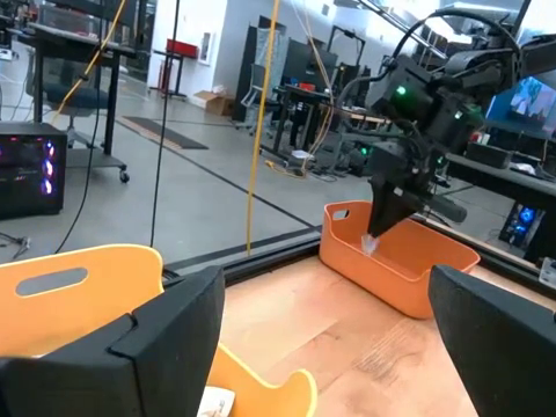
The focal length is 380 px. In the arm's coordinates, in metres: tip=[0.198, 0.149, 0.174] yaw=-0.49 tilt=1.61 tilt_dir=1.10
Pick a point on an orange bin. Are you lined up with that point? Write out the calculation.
Orange bin: at (392, 272)
Spot straight below the gripper: below the image
Offset right in the image ≈ 0.145 m
Offset up in the image ≈ 0.317 m
Image right, in the arm's axes = (cos(yaw), sin(yaw)) = (cos(-0.49), sin(-0.49)) = (0.882, -0.471)
Image up, in the arm's axes = (-sin(yaw), cos(yaw)) = (0.471, 0.882)
Move = offset right · image right + offset up · image up = 0.145 · (0.882, -0.471) + 0.317 · (0.471, 0.882) = (0.277, 0.211) m
Target = tip + move = (0.198, 0.149) + (0.277, 0.211) = (0.475, 0.360) m
Distance to move = √(0.277² + 0.211²) = 0.348 m
Lined up (within 0.02 m)? 0.348 ≥ 0.02, so no
